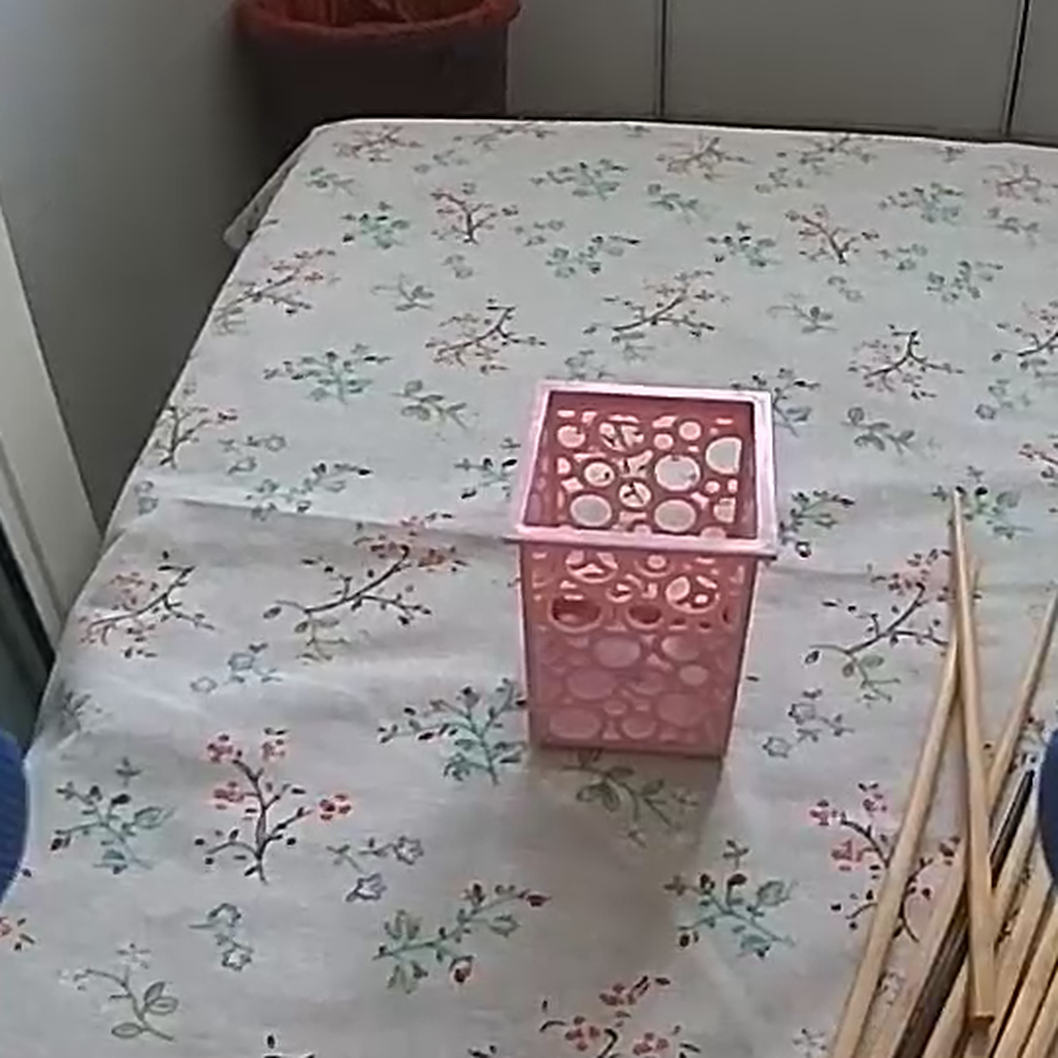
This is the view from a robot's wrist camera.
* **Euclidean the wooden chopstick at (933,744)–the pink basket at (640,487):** 135 millimeters
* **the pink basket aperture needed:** 68 millimeters
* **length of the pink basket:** 118 millimeters
